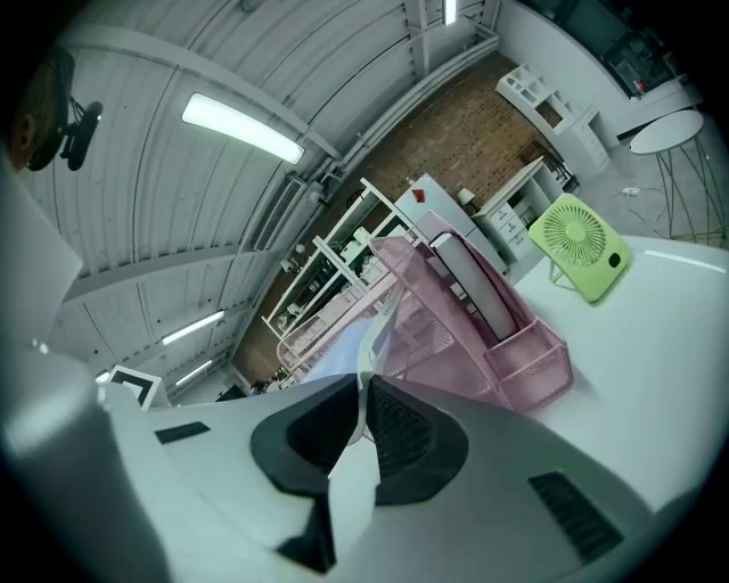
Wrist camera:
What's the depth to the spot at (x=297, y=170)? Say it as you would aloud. Seven feet
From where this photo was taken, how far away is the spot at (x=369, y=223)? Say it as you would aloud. Eight feet
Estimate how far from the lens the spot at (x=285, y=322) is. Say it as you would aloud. Ten feet
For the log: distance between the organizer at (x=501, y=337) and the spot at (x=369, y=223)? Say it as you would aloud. Eight feet
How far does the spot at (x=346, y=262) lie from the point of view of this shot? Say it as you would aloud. Seven feet
